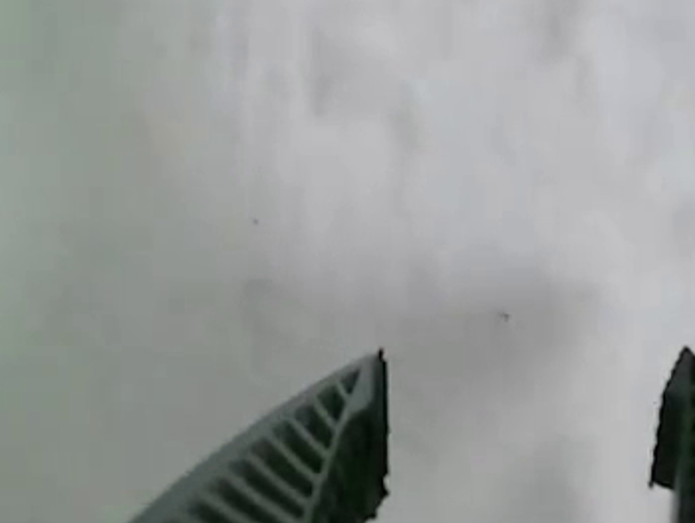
1. nearer the camera? the surface at 130,408 or the surface at 668,333
(a) the surface at 668,333 (b) the surface at 130,408
(a) the surface at 668,333
2. Check whether the distance from the camera to the surface at 223,329 is below 300 mm.
(a) Yes (b) No
(a) Yes
3. Depth estimate for the surface at 300,289, please.
(a) 266 mm (b) 484 mm (c) 146 mm
(c) 146 mm
